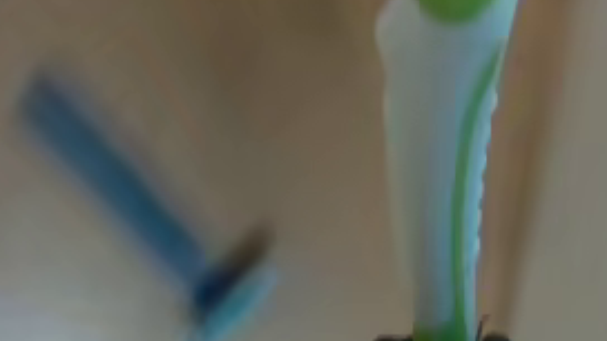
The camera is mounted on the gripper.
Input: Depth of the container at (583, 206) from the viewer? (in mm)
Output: roughly 275 millimeters
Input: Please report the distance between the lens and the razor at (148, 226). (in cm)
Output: roughly 29.7 centimeters
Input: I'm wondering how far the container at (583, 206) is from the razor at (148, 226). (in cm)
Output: roughly 17.0 centimeters
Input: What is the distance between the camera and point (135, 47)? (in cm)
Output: roughly 29.4 centimeters
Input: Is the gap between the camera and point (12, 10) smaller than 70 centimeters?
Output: yep
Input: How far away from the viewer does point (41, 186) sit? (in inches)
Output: roughly 11.4 inches
